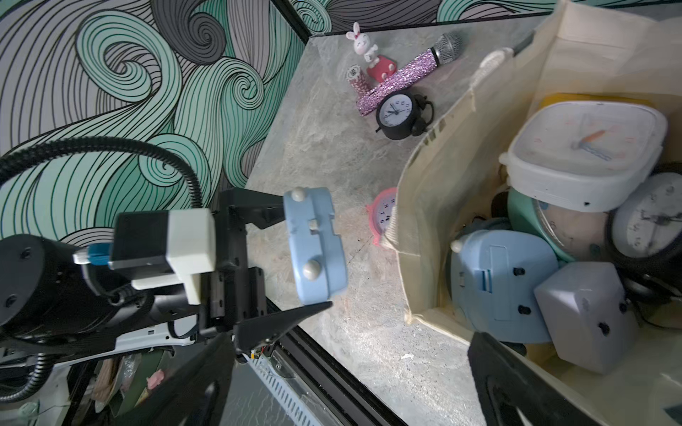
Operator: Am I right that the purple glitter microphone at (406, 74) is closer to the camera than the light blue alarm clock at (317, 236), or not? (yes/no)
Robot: no
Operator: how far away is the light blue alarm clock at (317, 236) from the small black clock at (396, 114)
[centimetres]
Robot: 39 cm
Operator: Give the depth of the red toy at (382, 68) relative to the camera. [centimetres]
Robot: 58 cm
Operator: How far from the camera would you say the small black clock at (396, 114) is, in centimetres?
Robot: 50 cm
